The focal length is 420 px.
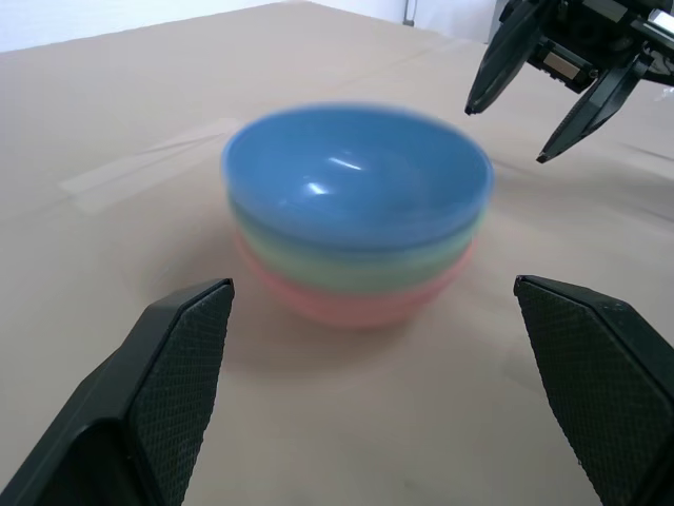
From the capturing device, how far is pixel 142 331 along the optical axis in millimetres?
70

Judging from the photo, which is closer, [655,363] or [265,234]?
[655,363]

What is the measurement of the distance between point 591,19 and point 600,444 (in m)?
0.221

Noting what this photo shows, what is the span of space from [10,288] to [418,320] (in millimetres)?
240

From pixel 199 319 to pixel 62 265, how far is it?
232 mm

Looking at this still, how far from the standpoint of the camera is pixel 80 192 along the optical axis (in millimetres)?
316

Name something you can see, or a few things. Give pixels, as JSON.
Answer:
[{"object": "green bowl", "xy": [348, 257]}, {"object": "pink bowl", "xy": [348, 302]}]

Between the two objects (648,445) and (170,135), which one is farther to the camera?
(170,135)

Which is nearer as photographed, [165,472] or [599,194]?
[165,472]

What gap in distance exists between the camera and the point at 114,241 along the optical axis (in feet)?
0.909

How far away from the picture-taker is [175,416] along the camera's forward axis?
0.223 ft

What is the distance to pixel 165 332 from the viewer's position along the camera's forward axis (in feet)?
0.228

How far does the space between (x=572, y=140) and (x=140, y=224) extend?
27.1 cm

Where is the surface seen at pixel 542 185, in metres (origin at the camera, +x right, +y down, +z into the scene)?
(0.179, -0.061, 0.361)

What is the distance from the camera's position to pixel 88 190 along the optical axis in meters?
0.319

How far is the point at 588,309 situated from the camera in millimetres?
74

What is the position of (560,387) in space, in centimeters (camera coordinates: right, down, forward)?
(4.5, 2.7, 8.3)

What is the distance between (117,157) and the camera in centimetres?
35.6
